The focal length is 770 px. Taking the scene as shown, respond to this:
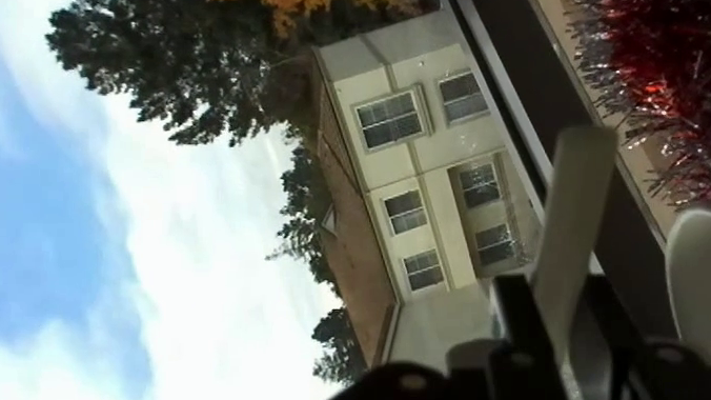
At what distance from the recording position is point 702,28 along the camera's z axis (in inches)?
14.36

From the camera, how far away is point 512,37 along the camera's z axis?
655mm

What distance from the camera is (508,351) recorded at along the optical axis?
128 mm

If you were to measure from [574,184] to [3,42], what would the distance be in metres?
1.205

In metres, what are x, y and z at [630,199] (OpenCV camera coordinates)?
(0.199, -0.001, 0.545)

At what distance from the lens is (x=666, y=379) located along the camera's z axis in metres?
0.115

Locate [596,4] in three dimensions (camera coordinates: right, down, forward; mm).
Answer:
(128, -103, 405)

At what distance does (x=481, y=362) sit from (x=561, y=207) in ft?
0.117

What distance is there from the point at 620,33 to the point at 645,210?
0.581ft

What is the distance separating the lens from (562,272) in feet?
0.507

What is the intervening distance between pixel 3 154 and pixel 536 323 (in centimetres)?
121.3

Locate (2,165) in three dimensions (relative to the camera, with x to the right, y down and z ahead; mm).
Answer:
(-529, -50, 1213)

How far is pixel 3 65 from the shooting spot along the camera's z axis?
3.925 feet

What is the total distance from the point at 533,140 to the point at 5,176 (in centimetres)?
89.5

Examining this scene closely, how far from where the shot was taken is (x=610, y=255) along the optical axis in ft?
1.737

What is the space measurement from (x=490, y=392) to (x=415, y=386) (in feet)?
0.041

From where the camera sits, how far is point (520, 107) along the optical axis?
0.626 meters

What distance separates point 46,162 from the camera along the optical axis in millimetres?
1224
